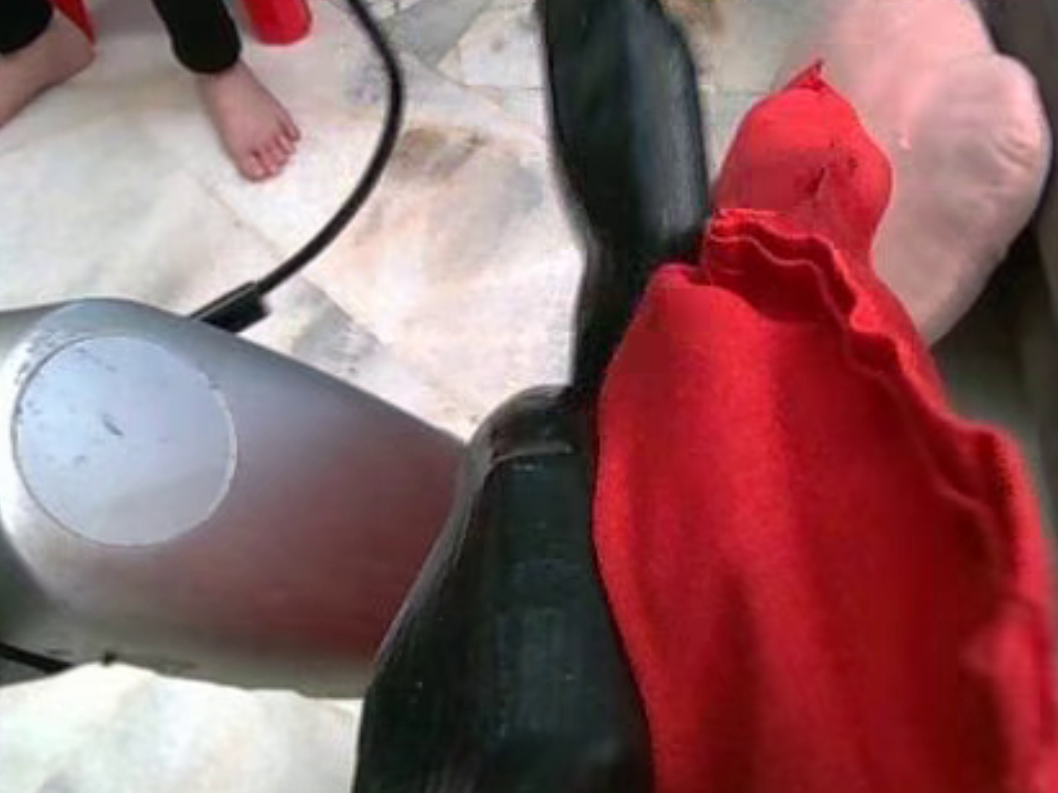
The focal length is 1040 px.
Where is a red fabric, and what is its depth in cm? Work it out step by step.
Pixel: (822, 549)
Edge pixels: (601, 559), (1030, 500)
Size in the image = √((1030 − 601)² + (559 − 500)²) = 433 px
Real size ≈ 2.5 cm
Depth = focal length × real size ÷ size in the image = 1040 × 2.5 ÷ 433 = 6.0 cm
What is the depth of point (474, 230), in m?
1.123
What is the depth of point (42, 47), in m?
1.312
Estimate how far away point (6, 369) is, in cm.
23.7
